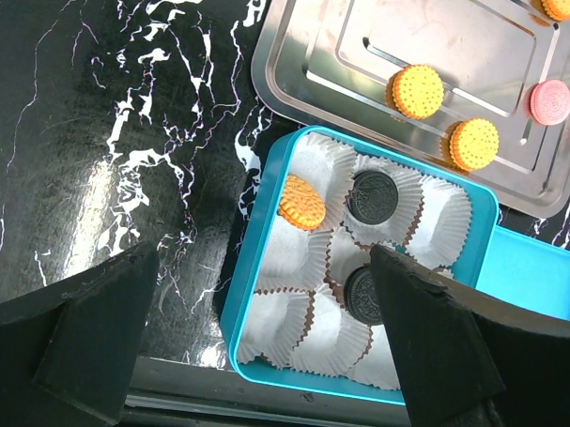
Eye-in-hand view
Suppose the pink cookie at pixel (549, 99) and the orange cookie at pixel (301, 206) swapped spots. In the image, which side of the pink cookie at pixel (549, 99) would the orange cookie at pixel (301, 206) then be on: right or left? right
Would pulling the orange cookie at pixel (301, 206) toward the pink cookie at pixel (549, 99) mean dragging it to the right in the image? yes
